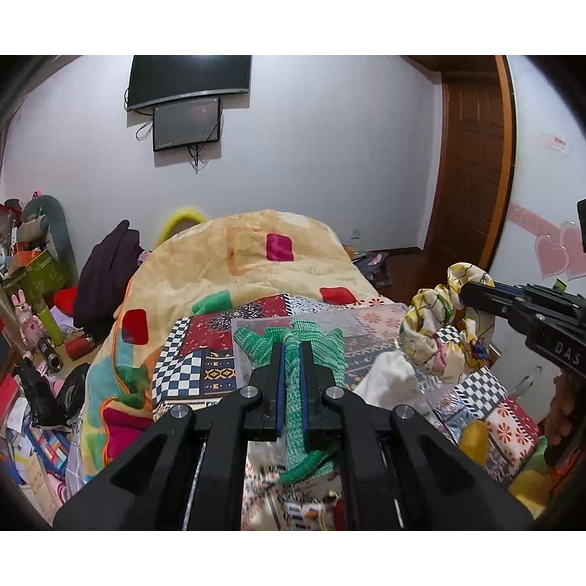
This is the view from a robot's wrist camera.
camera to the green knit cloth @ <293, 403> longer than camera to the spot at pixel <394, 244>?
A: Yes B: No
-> B
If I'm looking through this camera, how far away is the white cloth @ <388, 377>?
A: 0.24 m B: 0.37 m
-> A
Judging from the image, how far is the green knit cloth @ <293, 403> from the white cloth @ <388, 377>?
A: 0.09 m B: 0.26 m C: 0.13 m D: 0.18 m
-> D
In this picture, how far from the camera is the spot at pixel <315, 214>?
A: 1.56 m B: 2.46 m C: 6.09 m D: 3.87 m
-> A
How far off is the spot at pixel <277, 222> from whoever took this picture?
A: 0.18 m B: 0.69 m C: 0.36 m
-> B
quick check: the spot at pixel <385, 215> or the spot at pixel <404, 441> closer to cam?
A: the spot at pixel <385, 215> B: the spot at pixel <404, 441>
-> B
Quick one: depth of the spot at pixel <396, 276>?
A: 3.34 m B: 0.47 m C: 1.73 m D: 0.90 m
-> C
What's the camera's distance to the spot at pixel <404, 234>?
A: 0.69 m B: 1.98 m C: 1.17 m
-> B
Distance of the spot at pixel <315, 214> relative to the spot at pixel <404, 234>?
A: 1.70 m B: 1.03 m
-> B
